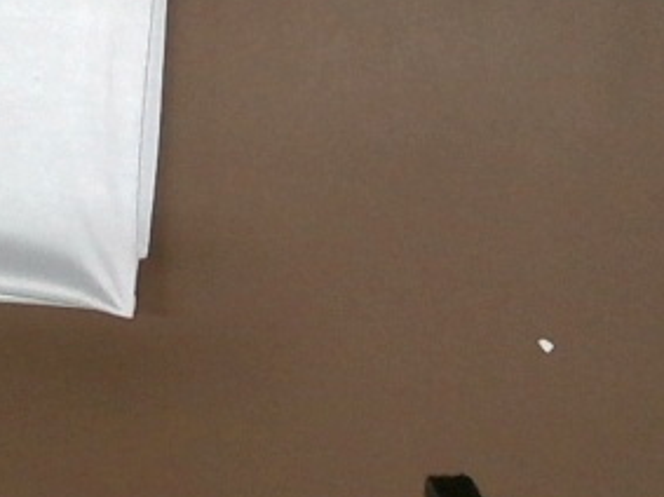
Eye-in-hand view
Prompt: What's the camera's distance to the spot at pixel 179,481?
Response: roughly 64.7 cm

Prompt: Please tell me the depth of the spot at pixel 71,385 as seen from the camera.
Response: roughly 63.0 cm

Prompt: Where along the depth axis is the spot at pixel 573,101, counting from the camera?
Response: roughly 62.9 cm

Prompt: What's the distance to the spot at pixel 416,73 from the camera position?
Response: roughly 61.7 cm

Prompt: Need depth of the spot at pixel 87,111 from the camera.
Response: roughly 59.4 cm

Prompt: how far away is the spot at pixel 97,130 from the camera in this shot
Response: roughly 59.6 cm

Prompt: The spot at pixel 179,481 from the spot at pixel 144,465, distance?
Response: roughly 2.7 cm

